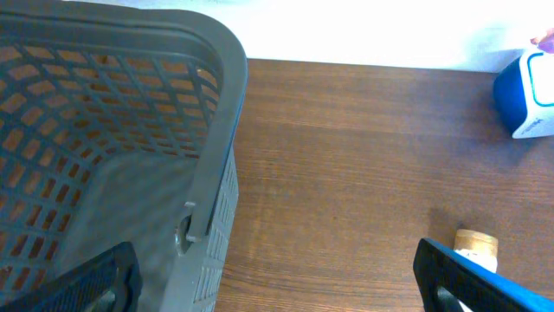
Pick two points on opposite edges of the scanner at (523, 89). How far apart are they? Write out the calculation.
True span ≈ 13.6 cm
Opposite edges: (523, 54), (523, 138)
Apparent span = 138 - 54 = 84 px
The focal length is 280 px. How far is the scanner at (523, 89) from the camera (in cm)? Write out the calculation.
Depth = focal length × true span / apparent span = 280 × 13.6 / 84 = 45.3 cm
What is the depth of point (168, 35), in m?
0.226
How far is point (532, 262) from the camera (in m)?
0.399
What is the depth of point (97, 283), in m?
0.078
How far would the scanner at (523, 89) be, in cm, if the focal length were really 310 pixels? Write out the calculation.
Depth = focal length × true span / apparent span = 310 × 13.6 / 84 = 50.2 cm
